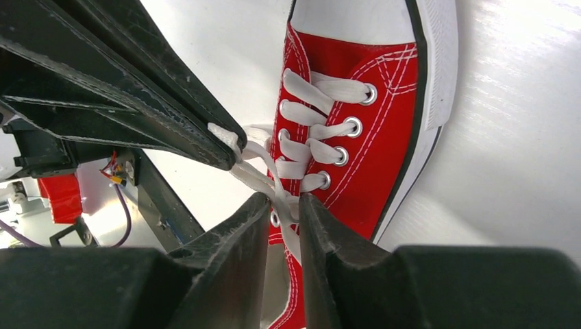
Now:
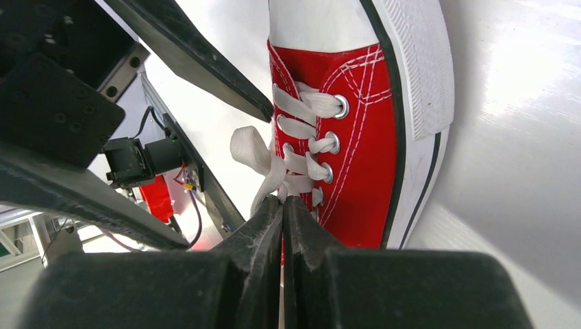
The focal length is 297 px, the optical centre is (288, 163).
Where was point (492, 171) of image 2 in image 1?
[474, 160]
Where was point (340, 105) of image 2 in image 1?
[368, 93]
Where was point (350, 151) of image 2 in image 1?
[371, 135]
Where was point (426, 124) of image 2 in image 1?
[437, 117]
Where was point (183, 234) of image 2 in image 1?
[93, 236]
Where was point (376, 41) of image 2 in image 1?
[413, 40]
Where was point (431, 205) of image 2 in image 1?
[413, 193]
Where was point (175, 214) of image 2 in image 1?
[84, 213]
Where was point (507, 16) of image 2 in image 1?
[503, 38]
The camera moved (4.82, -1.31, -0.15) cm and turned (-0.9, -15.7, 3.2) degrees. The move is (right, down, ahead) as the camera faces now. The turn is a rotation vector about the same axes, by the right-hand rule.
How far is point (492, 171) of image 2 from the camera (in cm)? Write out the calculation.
Same point in image 1: (474, 160)
Lens distortion: small
Without the rotation = (474, 160) rotated by (0.9, 15.7, -3.2) degrees = (614, 138)
Shift in x = 614 - 492 = 122 px
Pixels from centre = 614 - 288 = 326 px
Depth = (focal length * move right - pixels from centre * move ahead) / shift = (297 * 4.82 - 326 * (-0.15)) / 122 = (1431.54 - (-48.9)) / 122 = 1480.44 / 122 = 12.1 cm
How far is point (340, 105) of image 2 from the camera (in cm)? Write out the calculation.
Same point in image 1: (368, 93)
Lens distortion: small
Without the rotation = (368, 93) rotated by (0.9, 15.7, -3.2) degrees = (460, 72)
Shift in x = 460 - 340 = 120 px
Pixels from centre = 460 - 288 = 172 px
Depth = (focal length * move right - pixels from centre * move ahead) / shift = (297 * 4.82 - 172 * (-0.15)) / 120 = (1431.54 - (-25.8)) / 120 = 1457.34 / 120 = 12.1 cm
